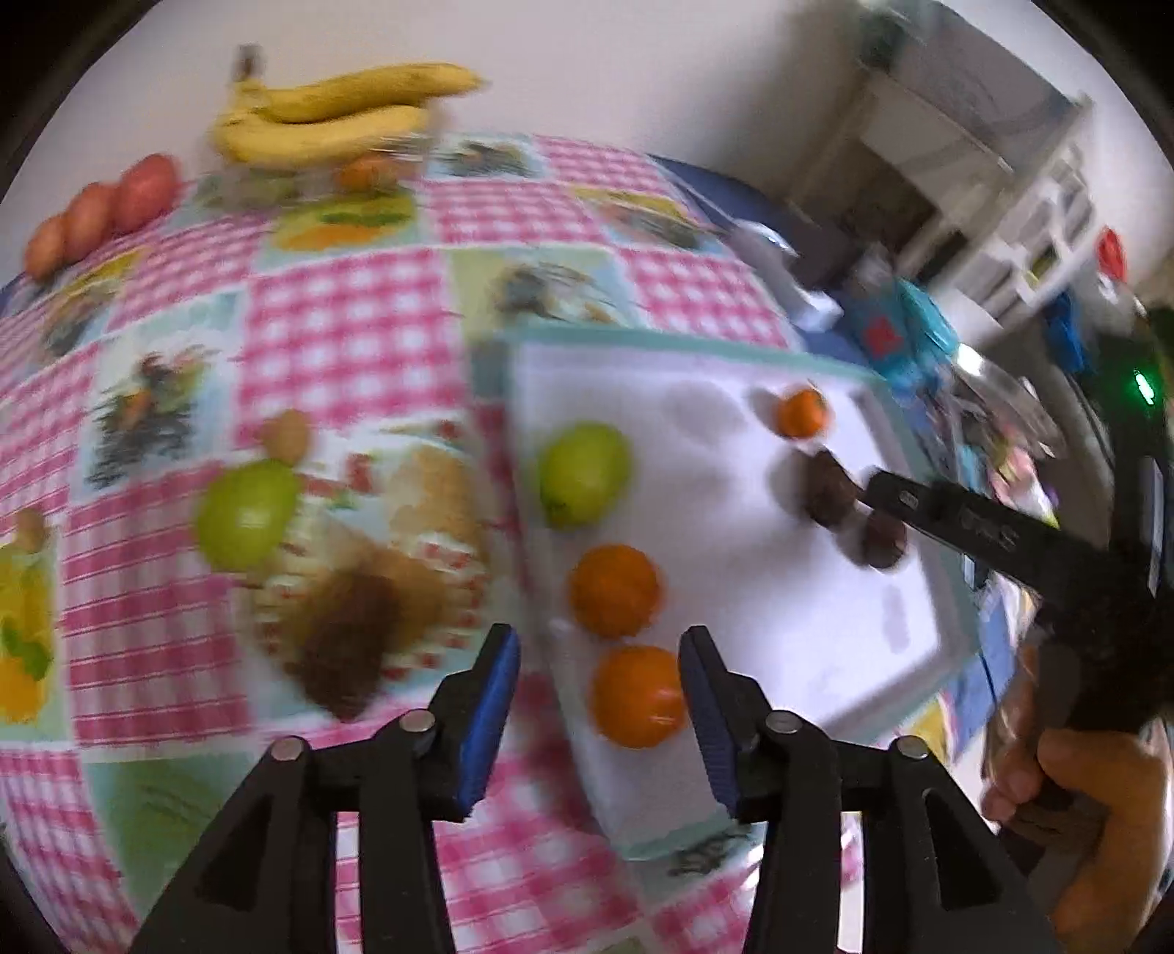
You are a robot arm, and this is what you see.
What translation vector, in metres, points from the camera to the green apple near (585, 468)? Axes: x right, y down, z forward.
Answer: (-0.003, -0.017, 0.164)
